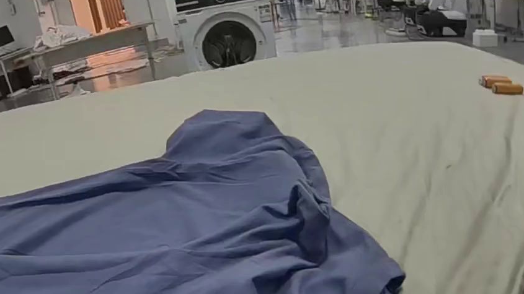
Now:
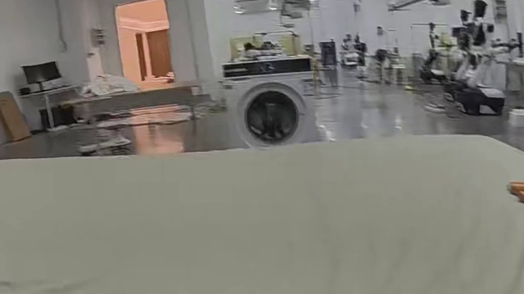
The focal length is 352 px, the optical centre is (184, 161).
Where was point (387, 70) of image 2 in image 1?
[345, 0]
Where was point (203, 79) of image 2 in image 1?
[157, 19]
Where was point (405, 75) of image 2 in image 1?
[364, 4]
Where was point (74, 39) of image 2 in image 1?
[23, 0]
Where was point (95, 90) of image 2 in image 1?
[47, 42]
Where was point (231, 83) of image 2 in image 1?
[185, 17]
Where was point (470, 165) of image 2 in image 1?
[438, 65]
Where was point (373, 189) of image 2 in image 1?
[338, 89]
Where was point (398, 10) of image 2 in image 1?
out of view
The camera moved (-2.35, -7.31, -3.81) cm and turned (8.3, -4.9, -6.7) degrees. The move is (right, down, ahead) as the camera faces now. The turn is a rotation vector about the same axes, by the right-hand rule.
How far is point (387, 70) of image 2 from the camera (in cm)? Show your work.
Same point in image 1: (345, 0)
Lens distortion: too large to triangulate
Depth by eye ≈ 716.7 cm
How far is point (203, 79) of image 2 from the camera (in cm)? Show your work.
Same point in image 1: (157, 19)
Lens distortion: too large to triangulate
Depth by eye ≈ 719.6 cm
